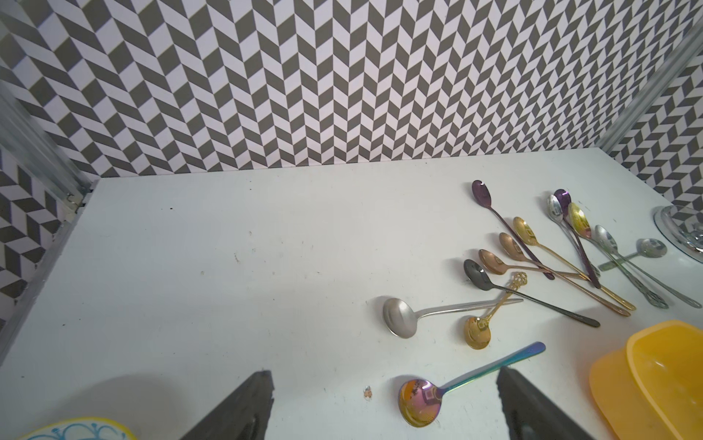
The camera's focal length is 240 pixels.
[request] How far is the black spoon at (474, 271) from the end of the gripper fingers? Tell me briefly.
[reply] roughly 29.5 cm
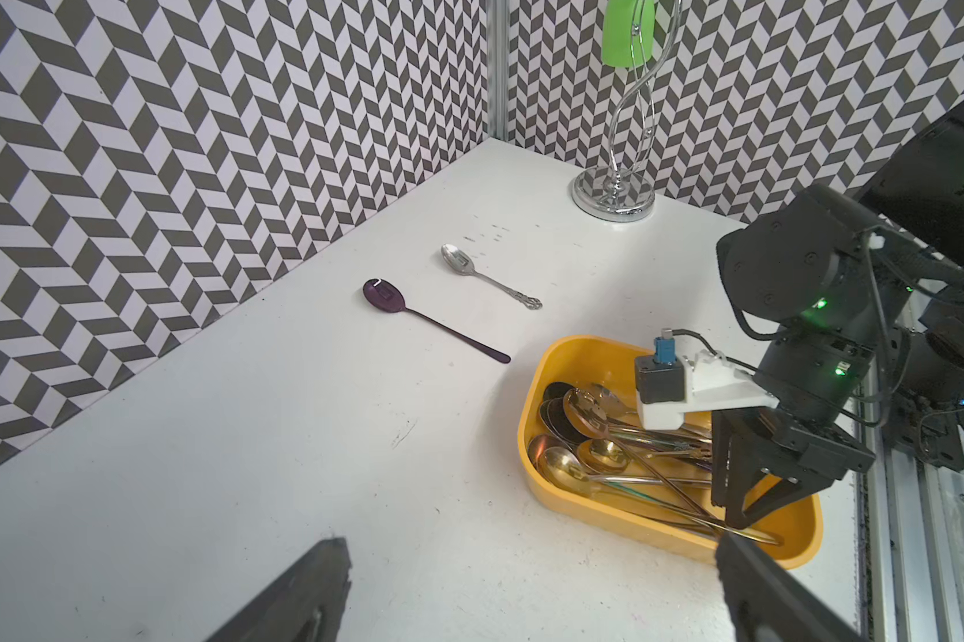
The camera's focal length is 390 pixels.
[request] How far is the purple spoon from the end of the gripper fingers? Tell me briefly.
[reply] roughly 44.1 cm
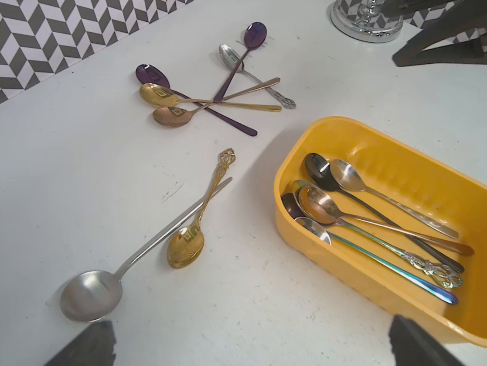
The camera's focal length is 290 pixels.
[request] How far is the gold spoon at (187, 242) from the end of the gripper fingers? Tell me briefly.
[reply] roughly 22.4 cm
